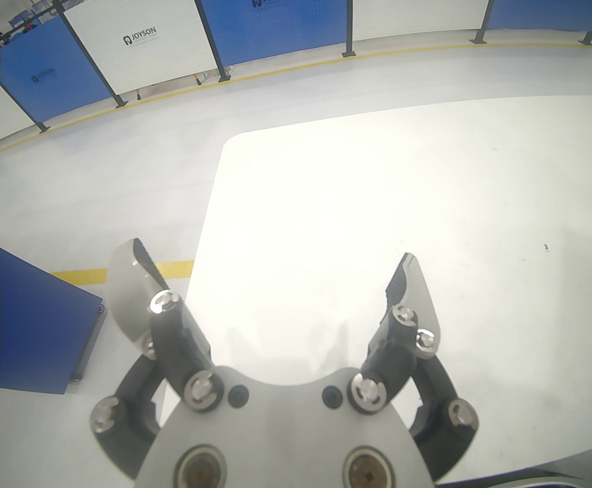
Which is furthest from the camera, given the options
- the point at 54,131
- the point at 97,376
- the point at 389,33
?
the point at 54,131

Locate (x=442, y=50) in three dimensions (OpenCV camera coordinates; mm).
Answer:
(1666, -2080, 2194)

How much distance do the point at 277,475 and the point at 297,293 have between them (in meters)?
0.239

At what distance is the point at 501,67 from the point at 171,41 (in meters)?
3.511

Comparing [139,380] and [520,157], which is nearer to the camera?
[139,380]

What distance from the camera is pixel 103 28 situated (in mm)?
2247

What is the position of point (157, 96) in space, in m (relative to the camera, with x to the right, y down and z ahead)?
(-1.785, -2.023, 2.933)

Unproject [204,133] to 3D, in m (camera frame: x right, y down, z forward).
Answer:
(-0.790, -1.043, 2.072)

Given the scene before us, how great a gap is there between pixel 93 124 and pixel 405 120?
402.7 cm

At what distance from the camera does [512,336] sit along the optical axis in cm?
21.6

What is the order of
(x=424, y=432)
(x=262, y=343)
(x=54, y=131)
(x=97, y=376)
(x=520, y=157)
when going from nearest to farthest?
(x=424, y=432) < (x=262, y=343) < (x=520, y=157) < (x=97, y=376) < (x=54, y=131)

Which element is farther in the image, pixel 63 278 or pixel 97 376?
pixel 63 278

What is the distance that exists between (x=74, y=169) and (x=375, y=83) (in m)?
3.164

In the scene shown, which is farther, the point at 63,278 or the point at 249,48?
the point at 249,48

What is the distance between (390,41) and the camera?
2.386 meters

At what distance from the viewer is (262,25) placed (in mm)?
2335

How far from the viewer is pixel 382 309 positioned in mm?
255

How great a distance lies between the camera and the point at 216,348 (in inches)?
10.33

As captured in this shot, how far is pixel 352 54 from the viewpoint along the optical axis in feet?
8.094

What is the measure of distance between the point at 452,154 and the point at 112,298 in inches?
19.76

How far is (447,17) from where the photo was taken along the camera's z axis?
2.026m

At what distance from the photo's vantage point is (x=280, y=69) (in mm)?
2635

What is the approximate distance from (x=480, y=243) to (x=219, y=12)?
3290 mm
